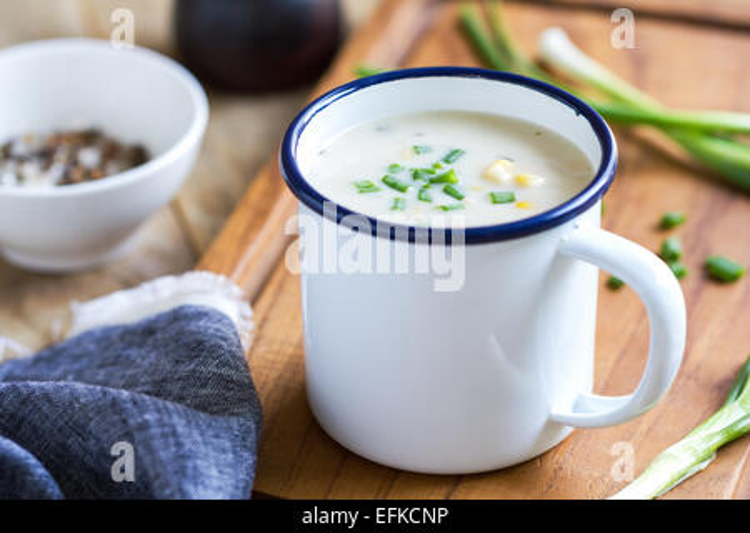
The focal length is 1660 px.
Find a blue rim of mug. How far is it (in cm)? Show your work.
Location: (447, 234)
Edges: (280, 157), (614, 167)
Apparent span = √((614 - 280)² + (167 - 157)²) = 334 px
Physical span ≈ 8.5 cm
Depth = focal length · physical span / apparent span = 1660 · 8.5 / 334 = 42.2 cm
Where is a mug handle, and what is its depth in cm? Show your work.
Location: (659, 318)
Edges: (629, 240), (630, 417)
Apparent span = √((630 - 629)² + (417 - 240)²) = 177 px
Physical span ≈ 4.4 cm
Depth = focal length · physical span / apparent span = 1660 · 4.4 / 177 = 41.3 cm
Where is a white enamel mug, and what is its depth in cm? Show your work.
Location: (497, 310)
Edges: (367, 80), (537, 453)
Apparent span = √((537 - 367)² + (453 - 80)²) = 410 px
Physical span ≈ 10.8 cm
Depth = focal length · physical span / apparent span = 1660 · 10.8 / 410 = 43.7 cm
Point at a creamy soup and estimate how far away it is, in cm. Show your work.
Location: (449, 169)
Edges: (309, 172), (592, 169)
Apparent span = √((592 - 309)² + (172 - 169)²) = 283 px
Physical span ≈ 7.8 cm
Depth = focal length · physical span / apparent span = 1660 · 7.8 / 283 = 45.8 cm
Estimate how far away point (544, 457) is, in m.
0.46
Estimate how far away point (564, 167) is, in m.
0.46
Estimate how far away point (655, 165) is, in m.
0.61
